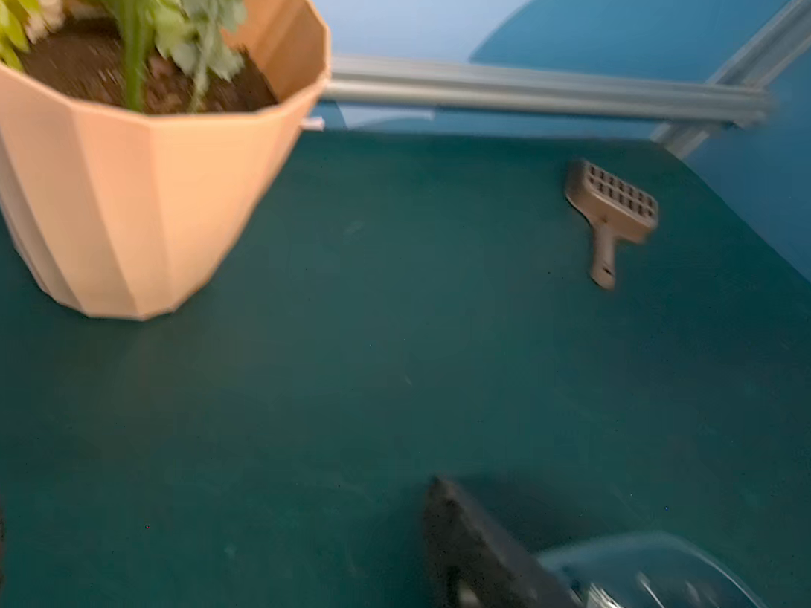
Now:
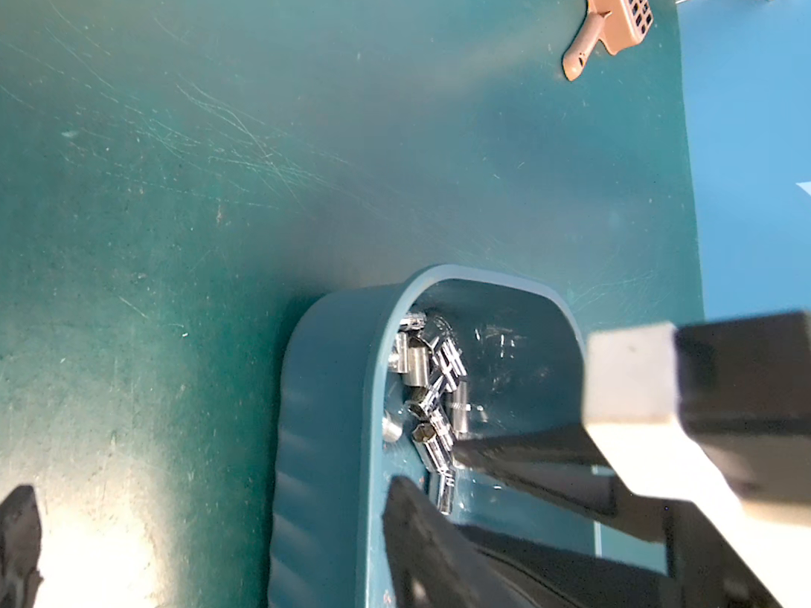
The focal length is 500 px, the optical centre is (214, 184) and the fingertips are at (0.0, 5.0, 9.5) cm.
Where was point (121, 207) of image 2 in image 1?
[280, 593]
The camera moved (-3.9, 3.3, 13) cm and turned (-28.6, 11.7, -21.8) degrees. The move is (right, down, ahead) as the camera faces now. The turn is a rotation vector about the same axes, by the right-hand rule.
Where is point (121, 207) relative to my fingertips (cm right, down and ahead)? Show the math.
Match in image 1: (280, 593)
Lens distortion: small, but non-square pixels can throw off triangulation
Estimated depth ≈ 18.7 cm
Right of the camera = (x − centre x) × depth ÷ focal length = (121 − 214) × 18.7 ÷ 500 = -3.5 cm
Down from the camera = (y − centre y) × depth ÷ focal length = (207 − 184) × 18.7 ÷ 500 = 0.9 cm
From the fingertips = (right, down, depth) − fingertips = (-3.5, 0.9, 18.7) − (0.0, 5.0, 9.5) = (-3.5, -4.1, 9.2) cm
Between the fingers? no
